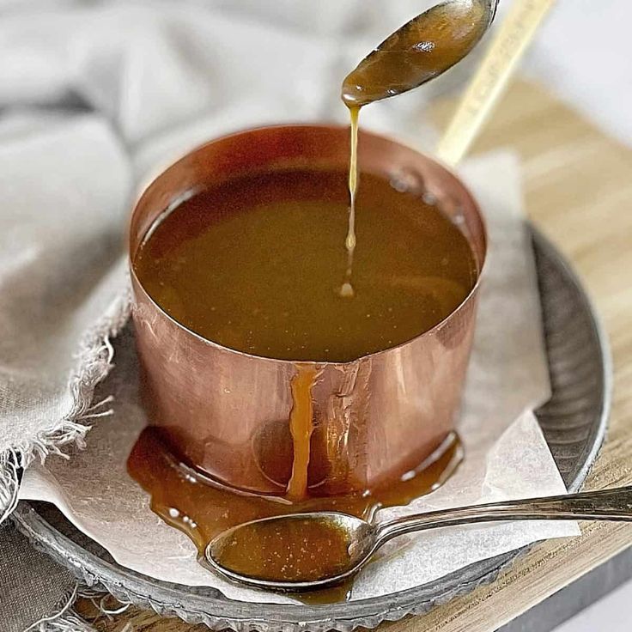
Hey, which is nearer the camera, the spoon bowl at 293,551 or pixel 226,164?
spoon bowl at 293,551
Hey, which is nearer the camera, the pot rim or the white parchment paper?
pot rim
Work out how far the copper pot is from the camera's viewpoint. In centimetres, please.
38
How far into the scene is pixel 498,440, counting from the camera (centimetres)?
42
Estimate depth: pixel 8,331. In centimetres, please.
42
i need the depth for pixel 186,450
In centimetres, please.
41
